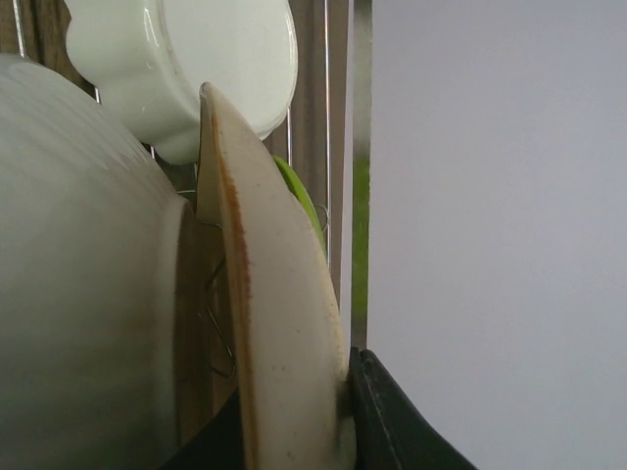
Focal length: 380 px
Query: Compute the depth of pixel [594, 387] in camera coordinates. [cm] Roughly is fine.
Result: ~39cm
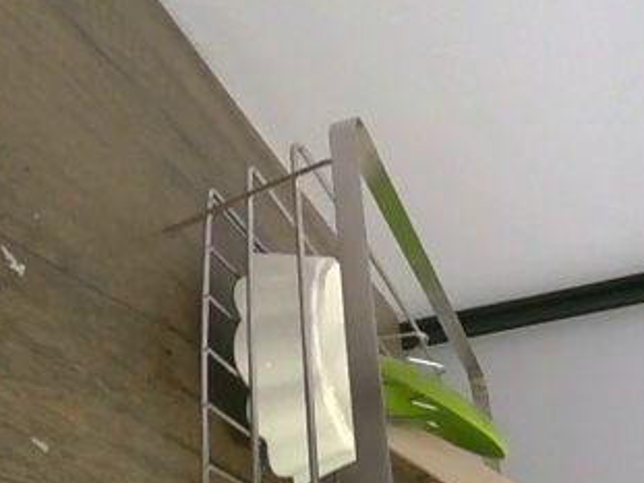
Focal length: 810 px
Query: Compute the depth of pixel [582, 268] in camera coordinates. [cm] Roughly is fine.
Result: ~97cm
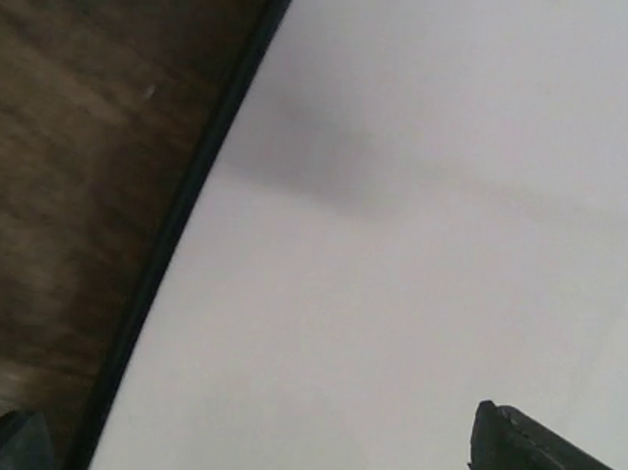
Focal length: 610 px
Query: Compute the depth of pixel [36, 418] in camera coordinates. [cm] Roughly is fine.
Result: ~9cm
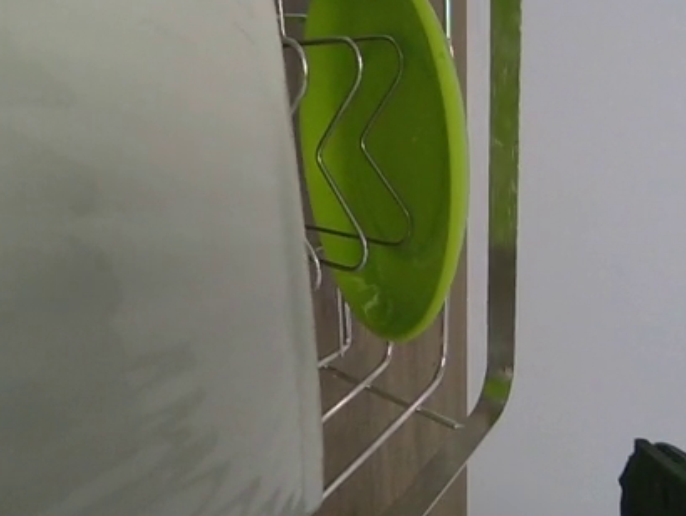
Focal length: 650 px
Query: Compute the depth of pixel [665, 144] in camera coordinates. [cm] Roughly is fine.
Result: ~46cm
